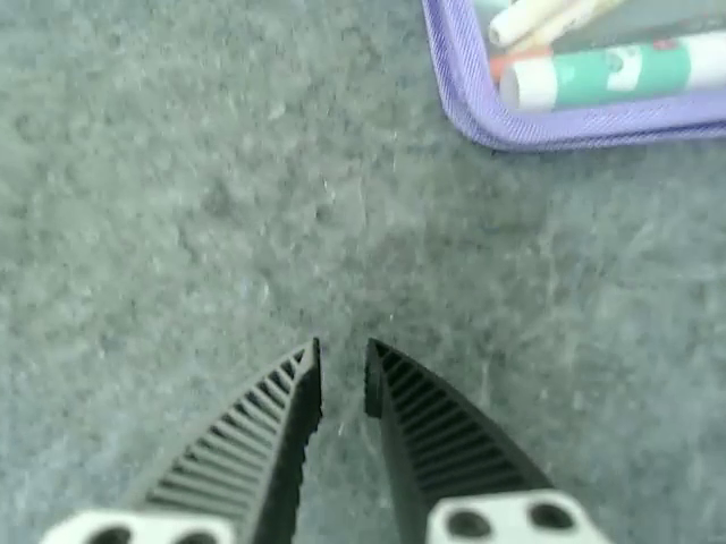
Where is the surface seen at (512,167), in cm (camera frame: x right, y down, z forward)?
(5.5, -3.9, 18.6)

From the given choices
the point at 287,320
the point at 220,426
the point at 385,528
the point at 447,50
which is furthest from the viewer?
the point at 447,50

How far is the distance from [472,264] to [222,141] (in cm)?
10.3

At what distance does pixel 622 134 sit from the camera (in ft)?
0.583

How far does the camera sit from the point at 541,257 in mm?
175

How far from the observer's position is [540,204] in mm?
181

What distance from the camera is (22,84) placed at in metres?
0.202

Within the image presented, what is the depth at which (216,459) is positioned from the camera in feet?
0.292

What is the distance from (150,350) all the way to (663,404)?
16.3 cm

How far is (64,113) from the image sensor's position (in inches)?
7.77

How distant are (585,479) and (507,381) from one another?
35 mm

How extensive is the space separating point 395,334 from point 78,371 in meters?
0.103

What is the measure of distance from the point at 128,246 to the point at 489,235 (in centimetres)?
12.6

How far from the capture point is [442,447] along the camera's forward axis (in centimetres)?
9.0

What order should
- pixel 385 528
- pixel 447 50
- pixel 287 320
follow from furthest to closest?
pixel 447 50
pixel 287 320
pixel 385 528

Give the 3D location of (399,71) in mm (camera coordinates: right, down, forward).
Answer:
(15, -79, 201)

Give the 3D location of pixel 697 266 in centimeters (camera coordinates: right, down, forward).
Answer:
(11.3, -0.2, 17.3)

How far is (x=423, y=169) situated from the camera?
187 millimetres

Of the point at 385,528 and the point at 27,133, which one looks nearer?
the point at 385,528

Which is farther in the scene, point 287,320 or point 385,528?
point 287,320

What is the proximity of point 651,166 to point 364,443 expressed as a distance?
0.141 metres

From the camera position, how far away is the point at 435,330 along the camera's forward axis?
168mm
